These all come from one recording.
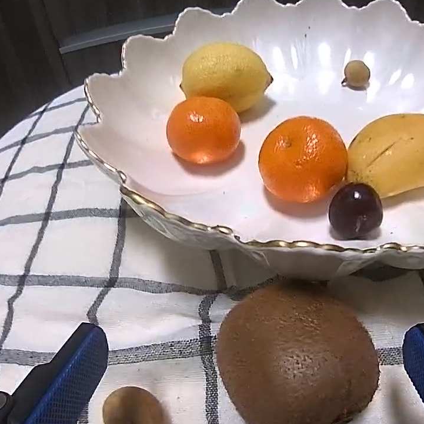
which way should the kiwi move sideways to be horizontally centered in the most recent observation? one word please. left
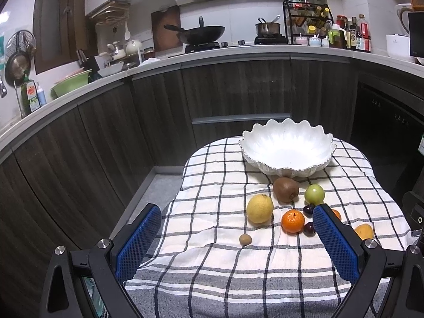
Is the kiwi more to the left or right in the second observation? right
